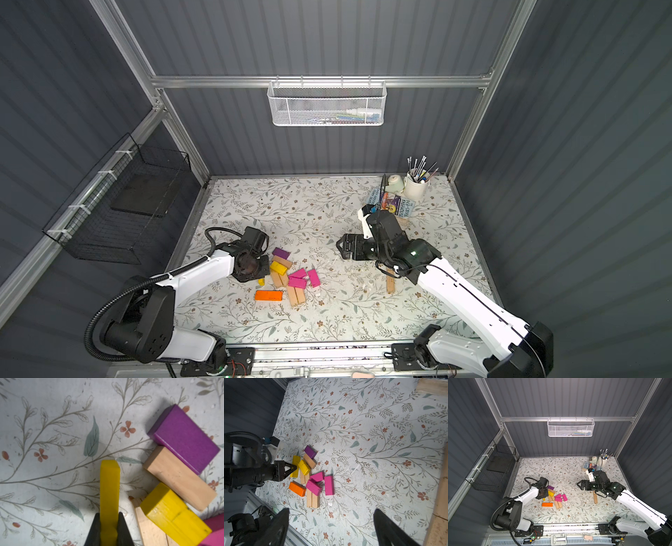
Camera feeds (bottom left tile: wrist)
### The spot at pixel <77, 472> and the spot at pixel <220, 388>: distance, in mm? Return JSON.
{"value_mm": 154}

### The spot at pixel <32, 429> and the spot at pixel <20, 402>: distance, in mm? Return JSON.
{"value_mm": 22}

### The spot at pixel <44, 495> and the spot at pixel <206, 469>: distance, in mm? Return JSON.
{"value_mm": 174}

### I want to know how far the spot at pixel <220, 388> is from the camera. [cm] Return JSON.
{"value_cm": 9.6}

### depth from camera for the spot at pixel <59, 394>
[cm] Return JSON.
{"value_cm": 8.4}

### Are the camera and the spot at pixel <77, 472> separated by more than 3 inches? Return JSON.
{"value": true}

